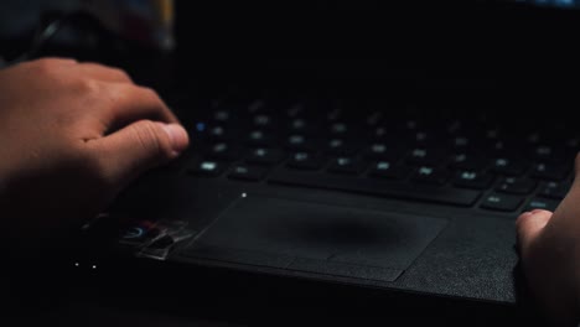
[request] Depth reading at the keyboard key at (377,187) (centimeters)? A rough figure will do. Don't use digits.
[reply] Sixty-three centimetres.
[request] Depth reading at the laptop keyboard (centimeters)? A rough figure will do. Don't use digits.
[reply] Sixty-six centimetres.
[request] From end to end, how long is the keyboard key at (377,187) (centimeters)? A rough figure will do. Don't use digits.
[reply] Nine centimetres.
